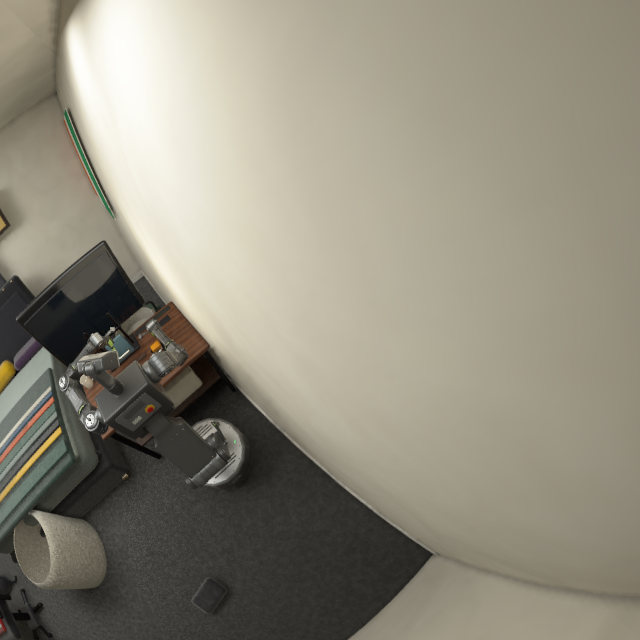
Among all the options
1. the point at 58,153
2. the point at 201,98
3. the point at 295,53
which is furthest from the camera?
the point at 58,153

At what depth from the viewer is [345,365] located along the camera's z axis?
37.5 centimetres

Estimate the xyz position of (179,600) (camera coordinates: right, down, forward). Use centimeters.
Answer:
(-104.5, 208.7, 121.8)

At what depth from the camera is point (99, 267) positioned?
1323mm

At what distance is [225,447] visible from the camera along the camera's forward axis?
1504mm

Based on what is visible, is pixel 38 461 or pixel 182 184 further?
pixel 38 461

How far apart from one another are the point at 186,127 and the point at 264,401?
1443mm

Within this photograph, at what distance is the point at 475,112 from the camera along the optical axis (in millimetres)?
90

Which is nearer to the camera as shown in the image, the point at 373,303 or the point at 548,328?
the point at 548,328

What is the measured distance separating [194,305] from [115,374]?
1150mm

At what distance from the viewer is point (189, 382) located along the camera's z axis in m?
1.912

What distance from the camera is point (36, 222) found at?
190.5cm

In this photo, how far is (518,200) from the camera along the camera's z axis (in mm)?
104

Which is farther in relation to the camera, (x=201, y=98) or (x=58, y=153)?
(x=58, y=153)

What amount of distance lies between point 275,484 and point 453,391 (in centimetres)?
201.0

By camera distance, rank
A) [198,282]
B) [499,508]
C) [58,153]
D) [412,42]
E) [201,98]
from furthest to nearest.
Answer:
[58,153]
[198,282]
[499,508]
[201,98]
[412,42]

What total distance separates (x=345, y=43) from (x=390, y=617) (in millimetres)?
2169

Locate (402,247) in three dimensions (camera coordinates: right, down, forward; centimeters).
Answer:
(5.4, -4.8, 18.0)

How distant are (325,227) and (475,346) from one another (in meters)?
0.147

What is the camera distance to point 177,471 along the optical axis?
6.222ft

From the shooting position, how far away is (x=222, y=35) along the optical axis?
136 millimetres

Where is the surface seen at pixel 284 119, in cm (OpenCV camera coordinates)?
(-2.5, -14.3, 17.0)

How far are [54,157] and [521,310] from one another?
145.16 inches
